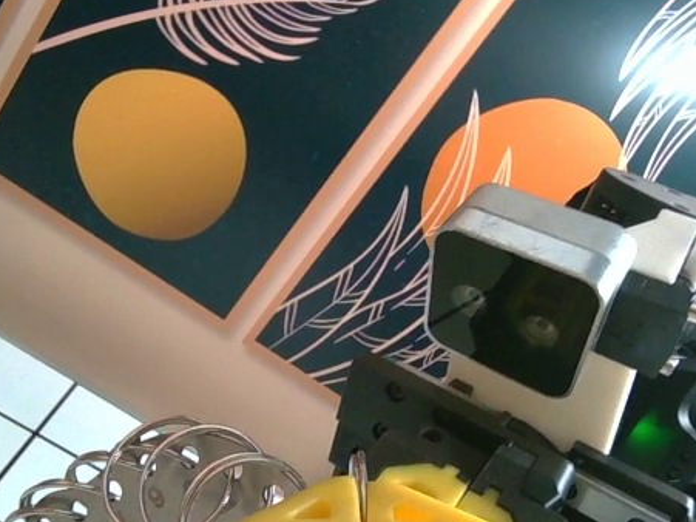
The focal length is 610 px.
Is the separation between the spot at column 559, row 74 and the camera under 30 centimetres?
(A) Yes
(B) No
(B)
Is the separation between the spot at column 550, row 471 and the camera under 31 centimetres?
(A) Yes
(B) No
(A)
Is the separation between the spot at column 335, row 118 and the camera under 40 centimetres?
(A) Yes
(B) No
(B)
Is the separation between the spot at column 528, row 498 and the camera under 8 centimetres?
(A) No
(B) Yes
(A)
Is the separation between the spot at column 40, row 471 and the camera under 100 centimetres?
(A) No
(B) Yes
(B)
